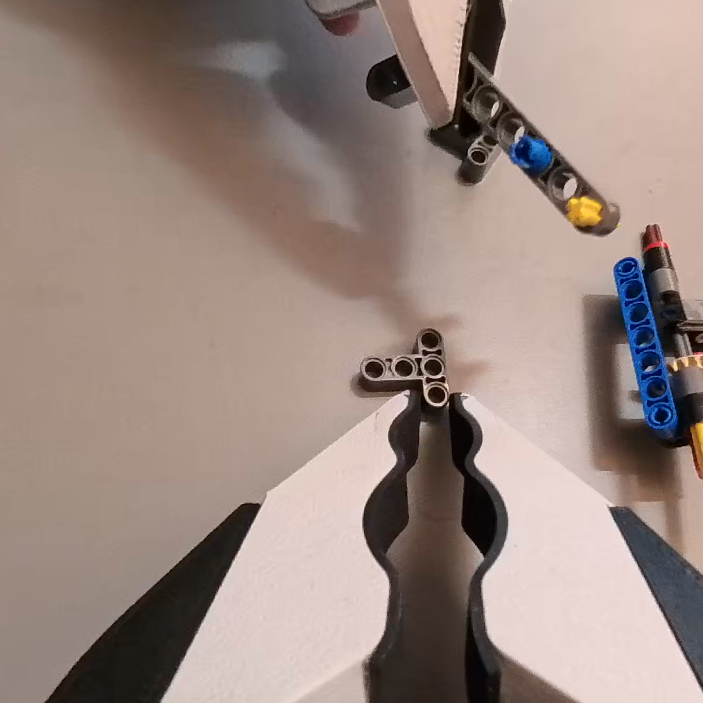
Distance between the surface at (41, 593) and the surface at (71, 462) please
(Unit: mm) about 31 millimeters
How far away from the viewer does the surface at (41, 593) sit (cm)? about 13.2 centimeters
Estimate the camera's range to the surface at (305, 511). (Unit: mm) about 91 millimeters
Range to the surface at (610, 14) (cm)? about 22.5 centimeters
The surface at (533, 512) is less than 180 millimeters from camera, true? yes
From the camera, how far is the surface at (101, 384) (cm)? about 15.5 centimeters
